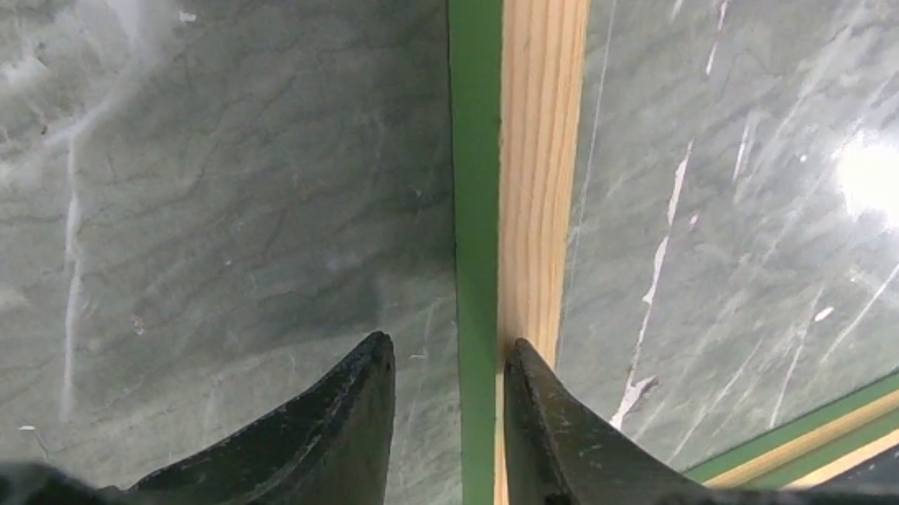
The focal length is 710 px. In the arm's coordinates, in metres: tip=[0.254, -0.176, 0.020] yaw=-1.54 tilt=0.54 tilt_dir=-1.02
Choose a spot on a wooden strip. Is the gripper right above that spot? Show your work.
Wooden strip: pixel (554, 23)
Spot straight below the gripper: (419, 308)
Error right in the picture ≈ 0.022 m
Error up in the picture ≈ 0.064 m
Picture right, in the arm's axes = (cos(yaw), sin(yaw)) = (cos(-1.54), sin(-1.54)) = (0.031, -1.000)
Picture up, in the arm's axes = (-sin(yaw), cos(yaw)) = (1.000, 0.031)
Move = error right × picture right + error up × picture up = 0.022 × (0.031, -1.000) + 0.064 × (1.000, 0.031) = (0.065, -0.020) m
New position = tip + move = (0.254, -0.176) + (0.065, -0.020) = (0.319, -0.196) m
Distance to move = √(0.065² + (-0.020)²) = 0.068 m
Lined up (within 0.02 m)? 0.068 ≥ 0.02, so no
